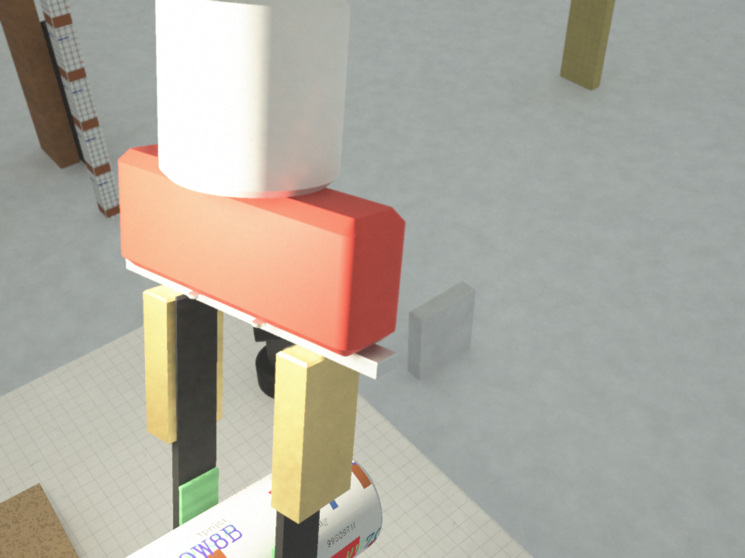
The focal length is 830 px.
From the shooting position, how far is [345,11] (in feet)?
0.861

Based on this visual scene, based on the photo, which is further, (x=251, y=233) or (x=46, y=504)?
(x=46, y=504)

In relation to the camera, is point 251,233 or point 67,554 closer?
point 251,233

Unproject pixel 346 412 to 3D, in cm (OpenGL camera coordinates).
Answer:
(-0.9, -4.9, -30.2)

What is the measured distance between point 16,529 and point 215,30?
0.628 meters

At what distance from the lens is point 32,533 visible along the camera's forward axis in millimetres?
727

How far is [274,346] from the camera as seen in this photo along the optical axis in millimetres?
864

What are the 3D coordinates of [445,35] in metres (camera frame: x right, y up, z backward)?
(0.310, 1.044, -3.548)

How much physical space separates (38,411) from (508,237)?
1.795m

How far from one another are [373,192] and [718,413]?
1.235 m

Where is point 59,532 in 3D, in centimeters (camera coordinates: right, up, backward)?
(-27.5, -22.2, -72.8)

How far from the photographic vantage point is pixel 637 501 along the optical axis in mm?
1796

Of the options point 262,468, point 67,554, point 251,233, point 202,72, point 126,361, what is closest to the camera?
point 202,72

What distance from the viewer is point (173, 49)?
253 mm

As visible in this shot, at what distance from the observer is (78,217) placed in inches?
102.20

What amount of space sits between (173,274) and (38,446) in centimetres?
63.9

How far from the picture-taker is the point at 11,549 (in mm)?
715

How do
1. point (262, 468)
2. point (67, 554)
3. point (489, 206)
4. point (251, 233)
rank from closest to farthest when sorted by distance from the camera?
point (251, 233), point (67, 554), point (262, 468), point (489, 206)

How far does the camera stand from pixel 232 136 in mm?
254

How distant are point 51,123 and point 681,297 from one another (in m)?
2.015

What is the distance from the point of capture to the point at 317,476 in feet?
0.979

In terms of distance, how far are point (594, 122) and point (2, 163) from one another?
2.075 m
